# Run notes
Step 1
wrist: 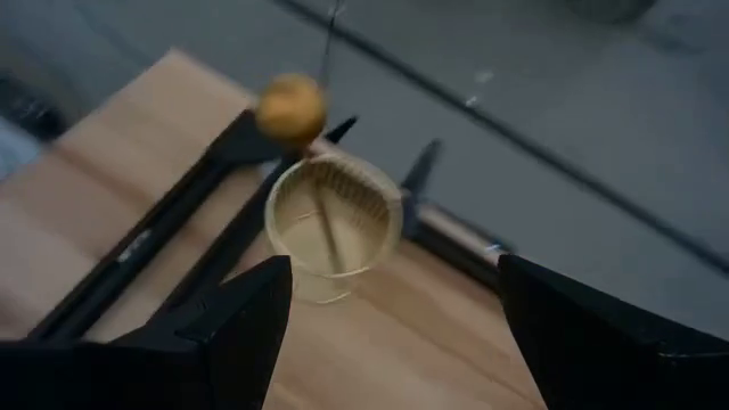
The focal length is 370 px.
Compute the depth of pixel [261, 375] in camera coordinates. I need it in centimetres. approx. 8.4 cm
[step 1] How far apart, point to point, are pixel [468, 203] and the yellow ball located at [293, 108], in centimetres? approx. 120.1 cm
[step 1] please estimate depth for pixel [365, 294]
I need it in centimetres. approx. 30.8 cm
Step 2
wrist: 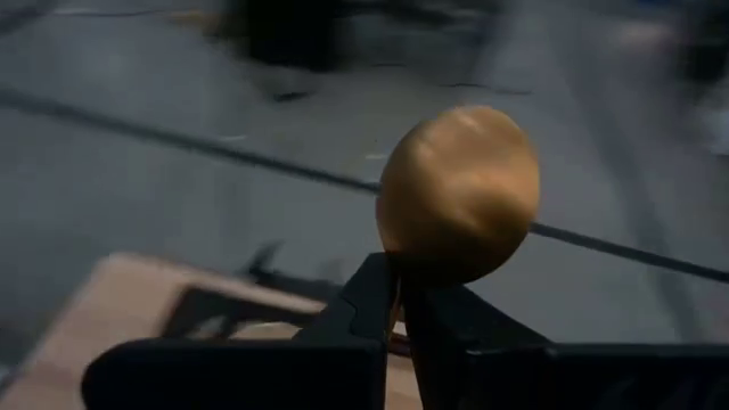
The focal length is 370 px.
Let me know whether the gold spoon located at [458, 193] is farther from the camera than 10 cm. nope
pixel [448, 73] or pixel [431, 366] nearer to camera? pixel [431, 366]
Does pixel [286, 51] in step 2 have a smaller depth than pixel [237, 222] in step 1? nope
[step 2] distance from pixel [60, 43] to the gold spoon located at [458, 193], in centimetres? approx. 285.1 cm
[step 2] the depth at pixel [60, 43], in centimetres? approx. 209.8 cm
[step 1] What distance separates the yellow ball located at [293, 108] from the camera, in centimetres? approx. 20.7 cm
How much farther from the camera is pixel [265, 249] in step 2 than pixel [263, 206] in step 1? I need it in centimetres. 114.1 cm
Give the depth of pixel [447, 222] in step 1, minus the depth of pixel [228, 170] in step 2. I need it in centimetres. -134.0 cm
